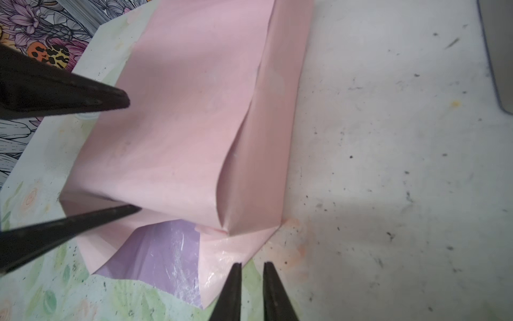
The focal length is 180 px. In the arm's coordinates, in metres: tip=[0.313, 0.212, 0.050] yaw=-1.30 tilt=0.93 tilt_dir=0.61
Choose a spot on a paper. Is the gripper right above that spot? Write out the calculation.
Paper: pixel (187, 155)
Going straight down, the gripper lands at: (274, 266)
Error right in the picture ~ -0.015 m
Error up in the picture ~ 0.049 m
Picture right, in the arm's axes = (cos(yaw), sin(yaw)) = (cos(-1.30), sin(-1.30)) = (0.267, -0.964)
Picture up, in the arm's axes = (-sin(yaw), cos(yaw)) = (0.964, 0.267)
Move = error right * picture right + error up * picture up = -0.015 * (0.267, -0.964) + 0.049 * (0.964, 0.267) = (0.043, 0.028) m
Goal = tip + move = (0.313, 0.212) + (0.043, 0.028) = (0.356, 0.240) m
Length of the move = sqrt(0.043**2 + 0.028**2) = 0.051 m
Lined up (within 0.02 m)? 0.051 >= 0.02, so no
